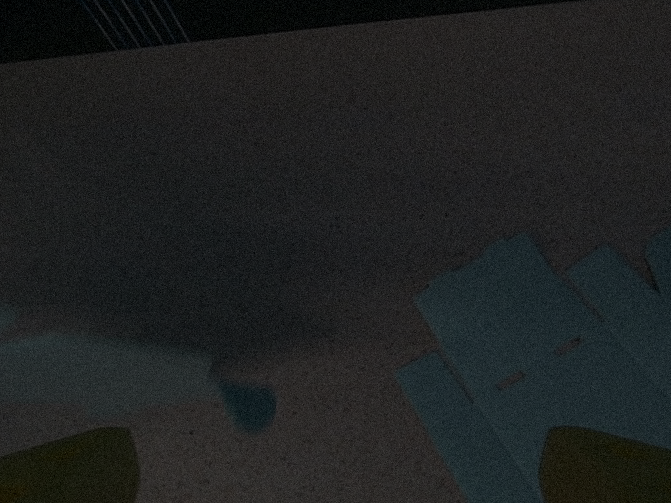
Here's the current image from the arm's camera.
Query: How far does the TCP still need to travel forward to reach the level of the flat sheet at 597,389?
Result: 18.7 centimetres.
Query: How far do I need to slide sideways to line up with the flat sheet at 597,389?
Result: 16.7 centimetres to the right.
